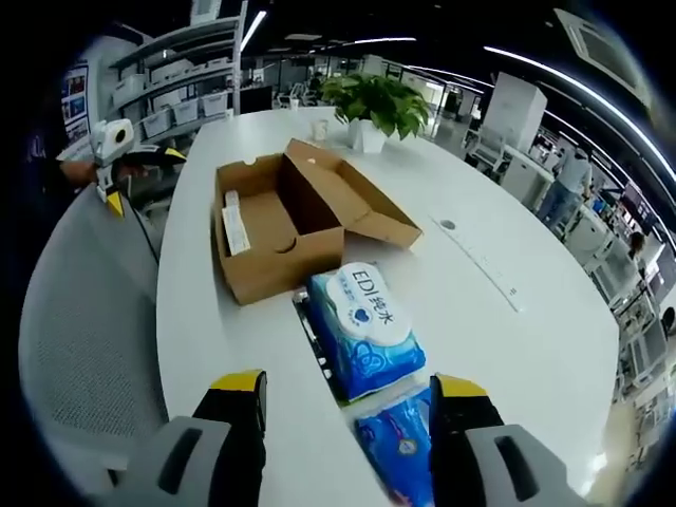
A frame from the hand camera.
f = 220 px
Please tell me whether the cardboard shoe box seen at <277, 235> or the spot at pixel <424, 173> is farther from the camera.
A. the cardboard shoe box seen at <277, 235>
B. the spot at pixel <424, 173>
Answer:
B. the spot at pixel <424, 173>
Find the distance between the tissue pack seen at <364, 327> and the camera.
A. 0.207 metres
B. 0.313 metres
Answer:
A. 0.207 metres
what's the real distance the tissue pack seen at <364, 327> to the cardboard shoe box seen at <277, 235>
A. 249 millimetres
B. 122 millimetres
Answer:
A. 249 millimetres
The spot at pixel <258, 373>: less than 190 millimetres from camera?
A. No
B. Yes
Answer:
B. Yes
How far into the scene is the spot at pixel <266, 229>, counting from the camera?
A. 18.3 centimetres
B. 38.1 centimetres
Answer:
B. 38.1 centimetres
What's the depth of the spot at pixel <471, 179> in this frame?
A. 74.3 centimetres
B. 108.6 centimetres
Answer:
A. 74.3 centimetres
